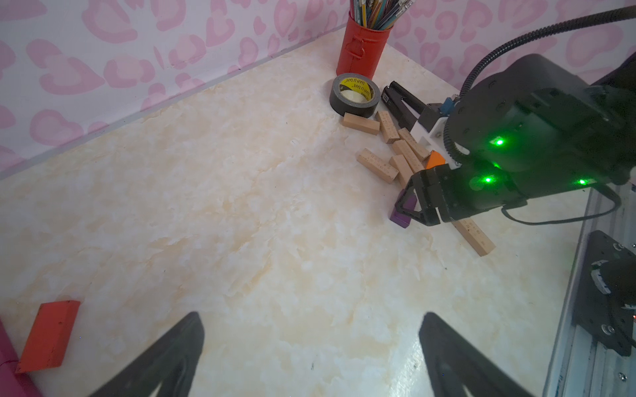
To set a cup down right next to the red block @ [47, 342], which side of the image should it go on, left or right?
left
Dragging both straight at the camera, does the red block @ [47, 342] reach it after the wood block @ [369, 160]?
no
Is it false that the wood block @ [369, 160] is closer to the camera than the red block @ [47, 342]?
yes
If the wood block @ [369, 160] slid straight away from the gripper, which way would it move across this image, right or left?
right
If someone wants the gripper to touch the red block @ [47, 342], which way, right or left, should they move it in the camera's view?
left
